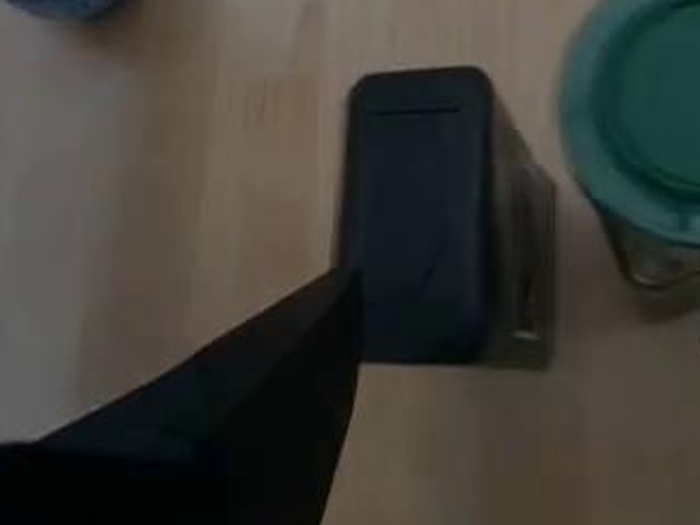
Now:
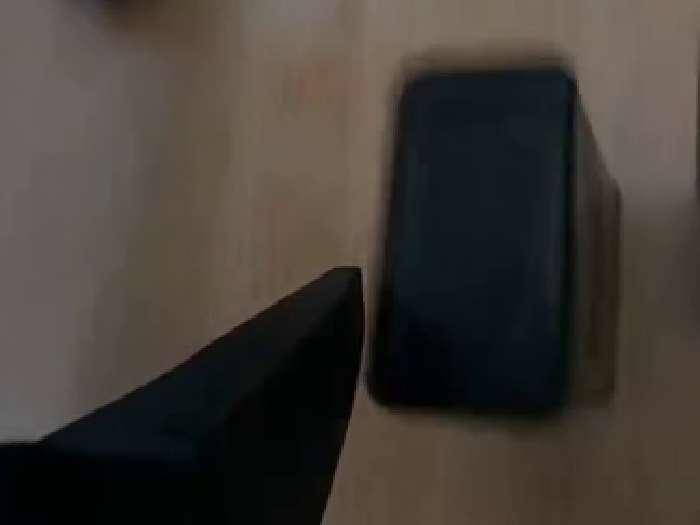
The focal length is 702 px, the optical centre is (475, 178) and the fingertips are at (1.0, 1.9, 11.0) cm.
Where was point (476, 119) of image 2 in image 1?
[412, 119]
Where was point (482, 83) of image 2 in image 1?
[417, 89]
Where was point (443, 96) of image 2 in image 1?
[383, 93]
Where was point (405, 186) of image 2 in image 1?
[356, 181]
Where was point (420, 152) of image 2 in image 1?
[365, 146]
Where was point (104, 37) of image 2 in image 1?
[85, 62]
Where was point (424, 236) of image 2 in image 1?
[373, 222]
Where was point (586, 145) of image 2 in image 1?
[506, 137]
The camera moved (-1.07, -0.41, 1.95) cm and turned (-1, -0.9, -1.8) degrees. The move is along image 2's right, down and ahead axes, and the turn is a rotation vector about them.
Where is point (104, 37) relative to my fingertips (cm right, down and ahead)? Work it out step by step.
Same point in image 1: (85, 62)
Lens distortion: small
With the camera's turn undone = (85, 62) rotated by (1, 0.9, 1.8) degrees = (102, 38)
Disparity in x = 102 − 104 = -2 px, too small to triangulate
Estimated depth ≈ 25.0 cm
Right of the camera = (x − centre x) × depth / focal length = (104 − 475) × 25.0 / 702 = -13.2 cm
Down from the camera = (y − centre y) × depth / focal length = (37 − 178) × 25.0 / 702 = -5.0 cm
From the fingertips = (right, down, depth) − fingertips = (-13.2, -5.0, 25.0) − (1.0, 1.9, 11.0) = (-14.2, -6.9, 14.0) cm
Would closing now pinch that exact spot? no
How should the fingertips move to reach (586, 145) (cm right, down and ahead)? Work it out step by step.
Same point in image 1: (506, 137)
Lens distortion: small
With the camera's turn undone = (506, 137) rotated by (1, 0.9, 1.8) degrees = (519, 126)
Disparity in x = 519 − 586 = -67 px
Pixels from centre = 519 − 475 = 44 px
Depth = (focal length × move right − pixels from centre × move ahead) / disparity = (702 × (-1.07) − 44 × 1.95) / (-67) = (-751.14 − 85.8) / (-67) = -836.94 / (-67) = 12.5 cm
Right of the camera = (x − centre x) × depth / focal length = (586 − 475) × 12.5 / 702 = 2.0 cm
Down from the camera = (y − centre y) × depth / focal length = (145 − 178) × 12.5 / 702 = -0.6 cm
From the fingertips = (right, down, depth) − fingertips = (2.0, -0.6, 12.5) − (1.0, 1.9, 11.0) = (1.0, -2.5, 1.5) cm
Would closing now pinch that exact spot? no
